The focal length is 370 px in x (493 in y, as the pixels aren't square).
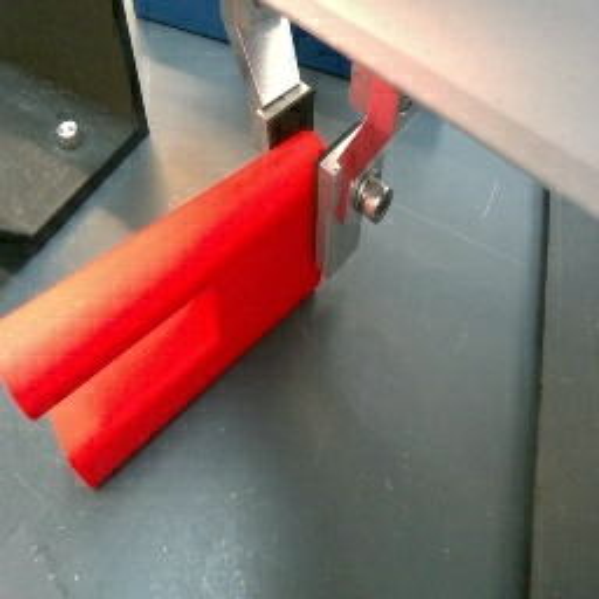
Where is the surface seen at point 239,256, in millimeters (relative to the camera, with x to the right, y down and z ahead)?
(-18, -11, 123)

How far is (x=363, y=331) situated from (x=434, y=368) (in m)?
0.030

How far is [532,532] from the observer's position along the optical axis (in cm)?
11.4

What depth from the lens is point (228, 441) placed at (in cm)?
12.7

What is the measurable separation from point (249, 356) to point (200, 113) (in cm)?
12.9

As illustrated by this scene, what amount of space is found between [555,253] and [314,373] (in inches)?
4.76

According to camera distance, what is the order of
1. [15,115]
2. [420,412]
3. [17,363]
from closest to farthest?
[17,363] < [420,412] < [15,115]

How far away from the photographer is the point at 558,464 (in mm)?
118

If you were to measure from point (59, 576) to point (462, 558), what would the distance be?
122mm

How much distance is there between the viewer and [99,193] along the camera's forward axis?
179 mm

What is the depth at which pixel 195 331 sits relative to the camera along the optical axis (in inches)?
5.23

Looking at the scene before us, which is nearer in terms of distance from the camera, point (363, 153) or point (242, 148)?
point (363, 153)

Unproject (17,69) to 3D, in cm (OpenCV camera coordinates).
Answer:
(-15.9, -10.0, 20.9)

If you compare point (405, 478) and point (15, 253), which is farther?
point (15, 253)

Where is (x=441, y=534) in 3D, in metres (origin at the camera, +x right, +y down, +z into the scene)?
(0.048, 0.058, 0.118)

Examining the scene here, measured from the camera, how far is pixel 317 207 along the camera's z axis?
0.449 ft

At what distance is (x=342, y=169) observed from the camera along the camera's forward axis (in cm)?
12.2

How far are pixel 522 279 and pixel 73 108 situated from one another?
241 millimetres

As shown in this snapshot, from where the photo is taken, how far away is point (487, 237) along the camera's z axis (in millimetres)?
184

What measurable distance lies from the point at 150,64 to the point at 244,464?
8.21 inches

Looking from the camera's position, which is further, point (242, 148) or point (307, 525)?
point (242, 148)

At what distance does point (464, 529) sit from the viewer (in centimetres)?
11.9

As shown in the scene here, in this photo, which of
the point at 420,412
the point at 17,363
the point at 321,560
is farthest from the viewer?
the point at 420,412
